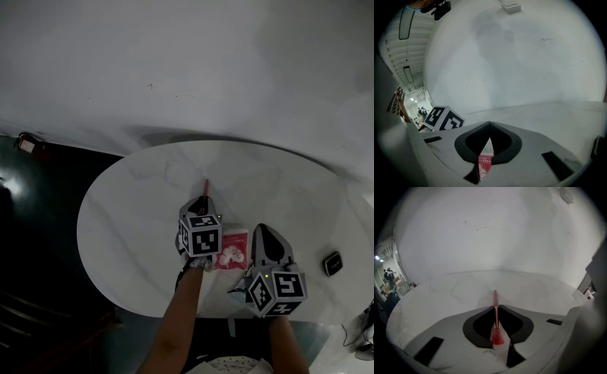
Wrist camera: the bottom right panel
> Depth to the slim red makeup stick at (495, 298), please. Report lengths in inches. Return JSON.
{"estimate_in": 5.0}
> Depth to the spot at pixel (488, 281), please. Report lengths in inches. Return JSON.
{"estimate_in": 7.2}
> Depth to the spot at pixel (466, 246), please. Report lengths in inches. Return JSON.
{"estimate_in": 7.9}
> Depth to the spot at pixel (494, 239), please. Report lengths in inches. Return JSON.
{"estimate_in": 7.5}
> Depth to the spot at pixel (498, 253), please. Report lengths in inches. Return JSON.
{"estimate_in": 8.6}
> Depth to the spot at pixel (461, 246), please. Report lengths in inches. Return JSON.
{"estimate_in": 7.9}
